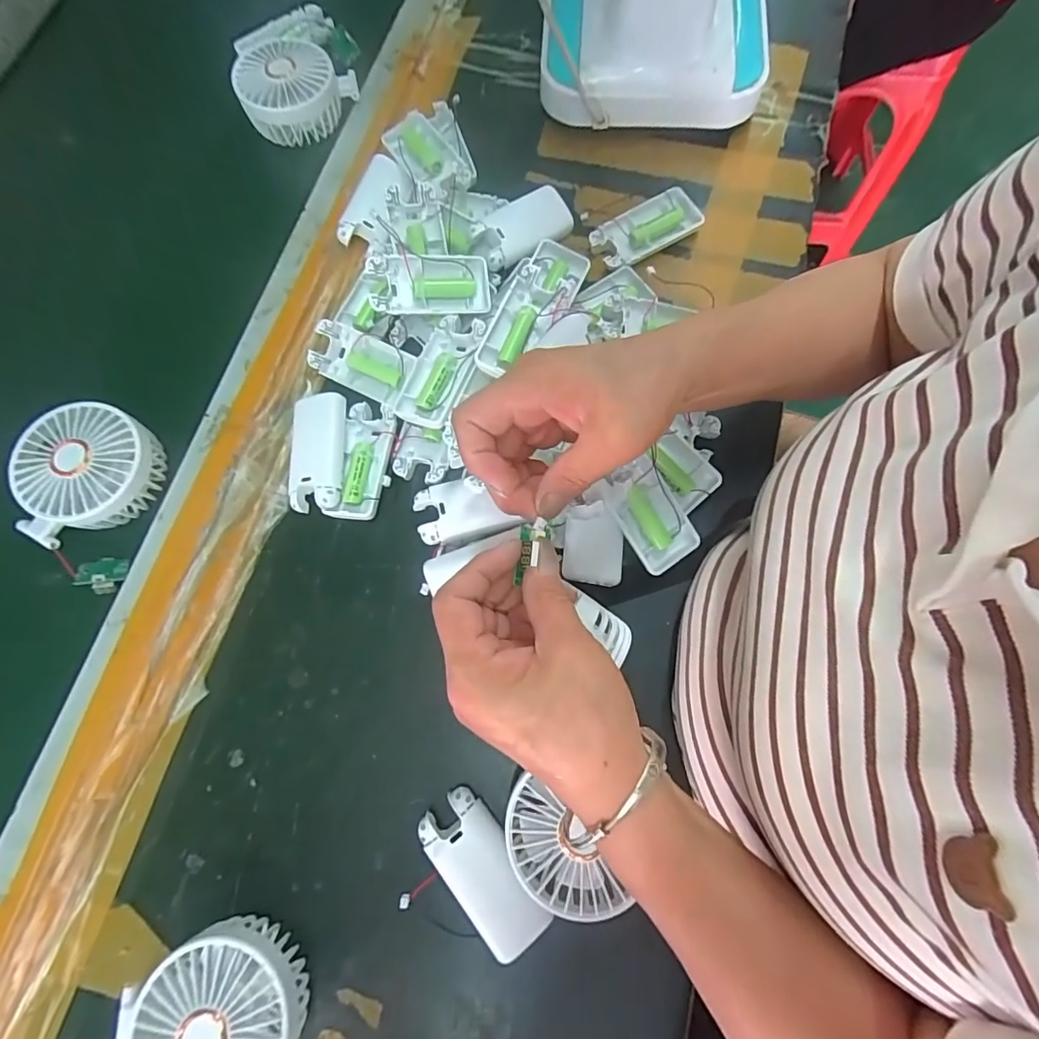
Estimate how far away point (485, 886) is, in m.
0.302
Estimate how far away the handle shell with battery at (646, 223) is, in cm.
43.7
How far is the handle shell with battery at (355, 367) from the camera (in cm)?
40.3
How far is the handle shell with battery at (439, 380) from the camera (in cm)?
39.0
